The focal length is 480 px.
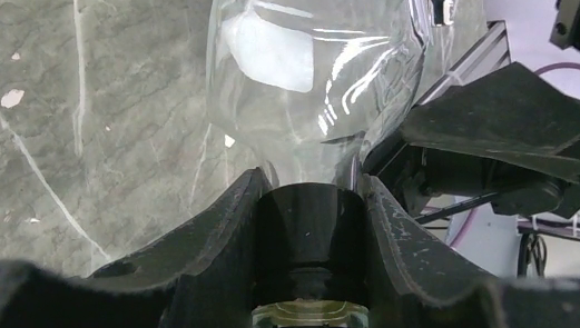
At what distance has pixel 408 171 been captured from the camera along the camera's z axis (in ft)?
1.31

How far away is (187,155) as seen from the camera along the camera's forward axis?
245mm

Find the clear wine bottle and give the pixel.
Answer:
(312, 47)

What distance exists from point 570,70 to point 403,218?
0.59m

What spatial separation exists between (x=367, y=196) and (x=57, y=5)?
14.7 centimetres

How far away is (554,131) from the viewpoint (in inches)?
7.53

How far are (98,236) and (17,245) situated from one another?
3.1 centimetres

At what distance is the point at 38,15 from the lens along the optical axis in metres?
0.19

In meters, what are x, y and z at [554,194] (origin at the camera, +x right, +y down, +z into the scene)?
(0.189, 0.022, 0.328)

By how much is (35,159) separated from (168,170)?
0.06 m

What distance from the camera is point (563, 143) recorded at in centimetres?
18.7

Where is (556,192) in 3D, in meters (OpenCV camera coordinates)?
(0.190, 0.021, 0.327)

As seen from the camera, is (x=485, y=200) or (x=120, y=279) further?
(x=485, y=200)

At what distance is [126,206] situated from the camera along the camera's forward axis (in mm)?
223

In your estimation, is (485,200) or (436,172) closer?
(485,200)

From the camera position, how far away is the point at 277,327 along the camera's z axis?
4.40 inches

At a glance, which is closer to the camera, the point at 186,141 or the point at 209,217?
the point at 209,217

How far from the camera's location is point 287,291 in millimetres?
114
